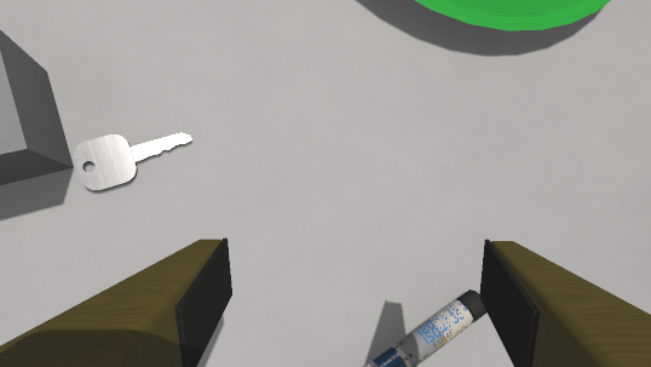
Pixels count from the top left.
viewer distance to the key near (119,159):
160 mm
depth reading for the surface at (548,109):
210 mm
farther from lens, the surface at (606,198) or the surface at (264,241):
the surface at (606,198)
the surface at (305,252) camera depth:
175 mm
closest to lens, the marker near (414,347) or the surface at (433,15):
the marker near (414,347)
depth reading for the surface at (252,351):
167 mm
